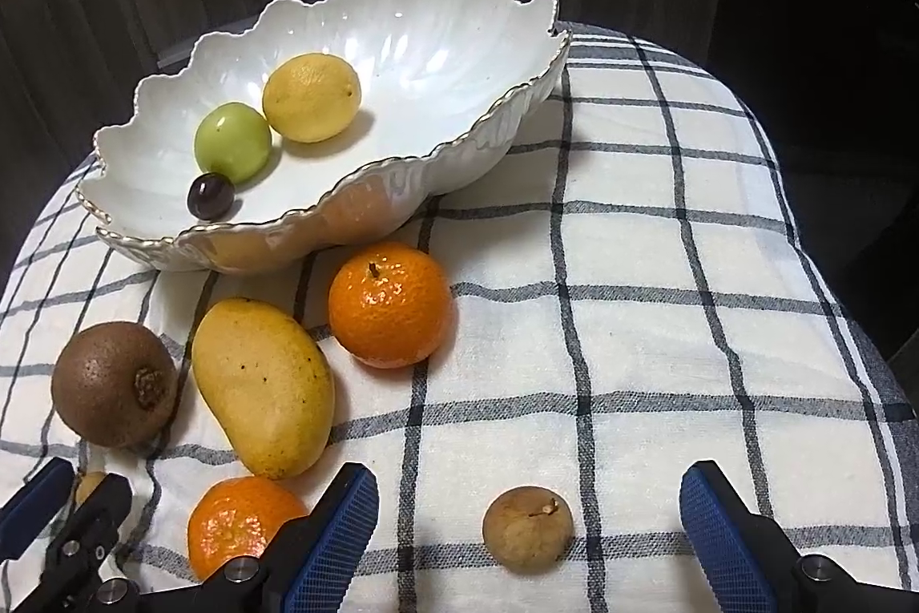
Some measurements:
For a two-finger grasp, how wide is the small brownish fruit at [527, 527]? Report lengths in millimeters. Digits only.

27

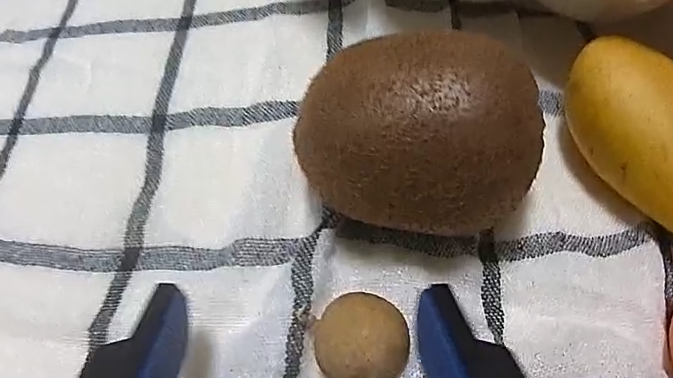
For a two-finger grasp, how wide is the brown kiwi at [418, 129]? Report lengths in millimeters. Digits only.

59

